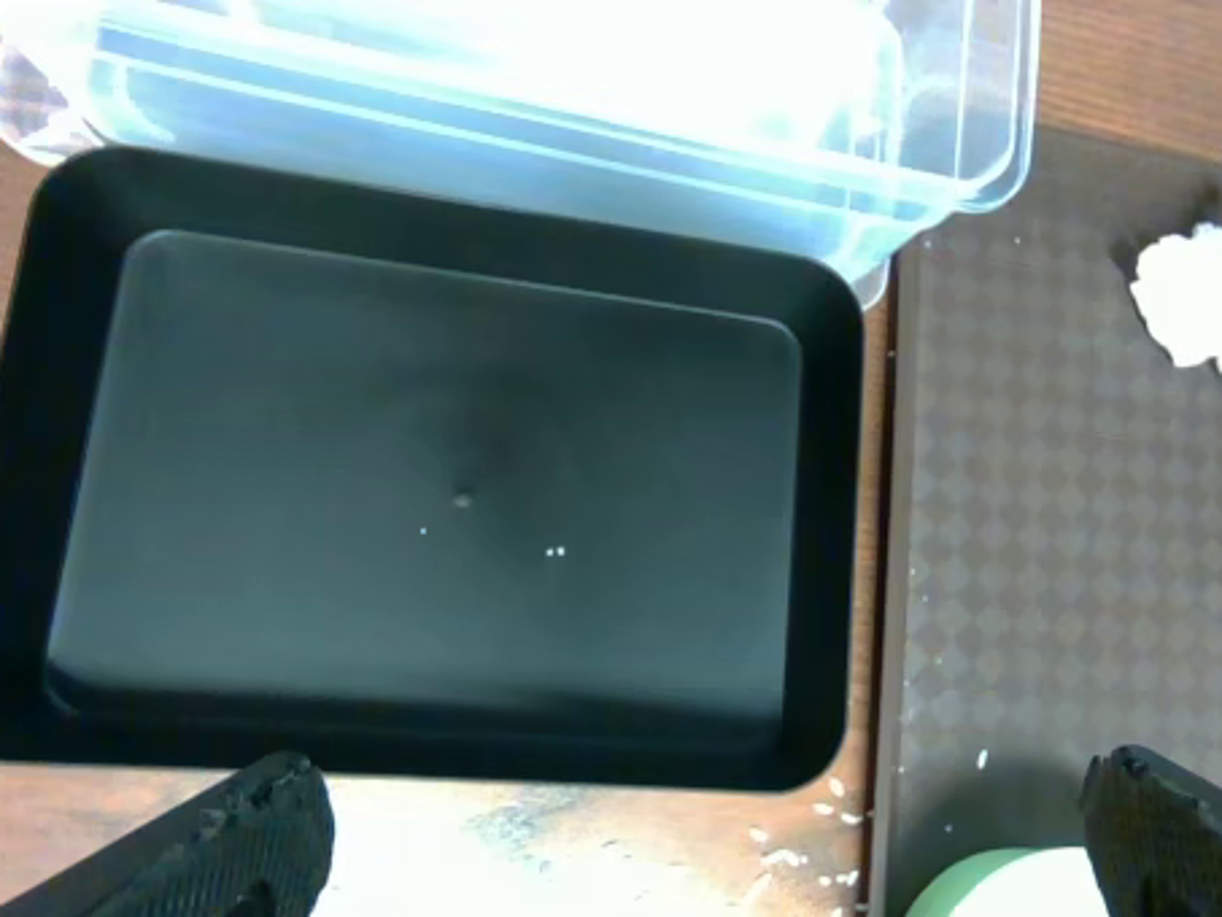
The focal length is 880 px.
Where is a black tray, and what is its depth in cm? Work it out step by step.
Position in the image: (411, 500)
Edge pixels: (383, 773), (410, 196)
Span in the image = sqrt((410 - 383)**2 + (773 - 196)**2) = 578 px
Physical span ~ 19.4 cm
Distance from the camera = focal length * physical span / span in the image = 880 * 19.4 / 578 = 29.5 cm
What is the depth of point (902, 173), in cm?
25.7
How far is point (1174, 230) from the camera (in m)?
0.399
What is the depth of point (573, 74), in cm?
34.9
